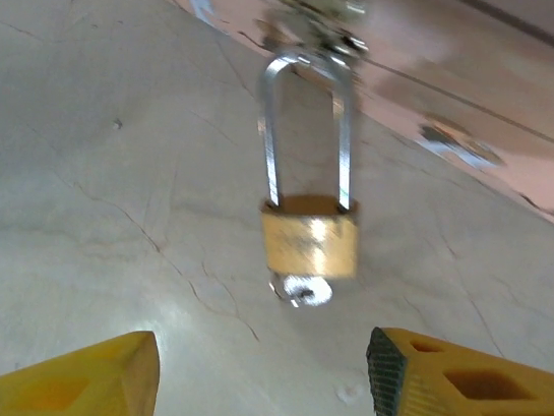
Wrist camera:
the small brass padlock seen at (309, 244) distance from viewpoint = 5 in
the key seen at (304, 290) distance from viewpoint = 6 in
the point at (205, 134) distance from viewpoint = 6 in
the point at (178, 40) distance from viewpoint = 6 in
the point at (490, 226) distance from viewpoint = 5 in
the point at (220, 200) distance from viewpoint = 6 in
